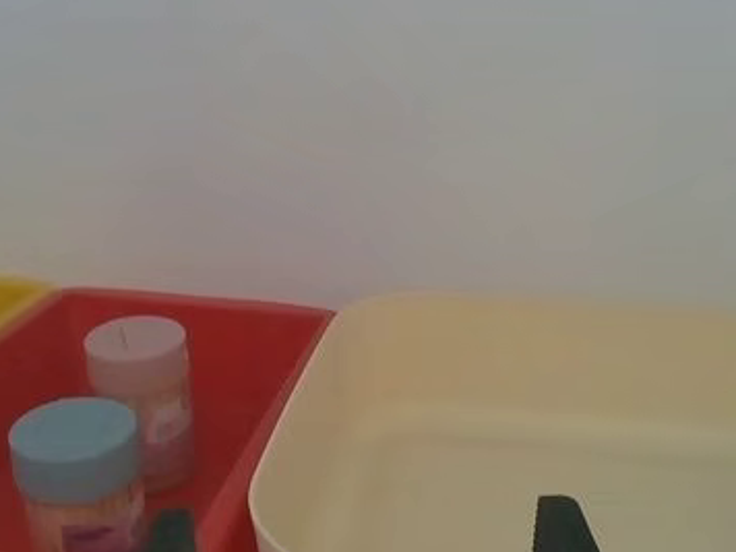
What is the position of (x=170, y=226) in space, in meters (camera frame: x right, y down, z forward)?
(-0.134, -0.033, 0.548)

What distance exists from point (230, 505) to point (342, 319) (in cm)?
15.4

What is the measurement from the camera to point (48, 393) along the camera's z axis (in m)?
0.464

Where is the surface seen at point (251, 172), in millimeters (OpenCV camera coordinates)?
(-76, -66, 529)

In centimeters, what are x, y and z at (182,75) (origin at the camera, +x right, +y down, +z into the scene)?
(-11.6, -12.5, 51.4)

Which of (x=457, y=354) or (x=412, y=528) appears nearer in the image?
(x=412, y=528)

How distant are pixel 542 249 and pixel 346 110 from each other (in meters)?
0.148

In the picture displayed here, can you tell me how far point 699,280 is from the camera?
0.498 meters

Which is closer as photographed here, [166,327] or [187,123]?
[166,327]

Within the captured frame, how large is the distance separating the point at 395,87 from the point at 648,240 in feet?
0.578

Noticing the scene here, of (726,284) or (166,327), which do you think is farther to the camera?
(726,284)

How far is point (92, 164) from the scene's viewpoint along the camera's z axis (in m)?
0.542

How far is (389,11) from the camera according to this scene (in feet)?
1.565

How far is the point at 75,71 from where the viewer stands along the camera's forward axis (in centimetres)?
52.8

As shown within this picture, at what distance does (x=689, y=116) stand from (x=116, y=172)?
13.93 inches

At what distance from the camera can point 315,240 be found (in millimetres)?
537

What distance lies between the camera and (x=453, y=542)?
1.259 ft

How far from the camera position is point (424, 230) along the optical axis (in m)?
0.522

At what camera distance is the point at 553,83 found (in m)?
0.474

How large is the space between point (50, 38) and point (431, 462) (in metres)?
0.359

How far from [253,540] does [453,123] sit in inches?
10.98
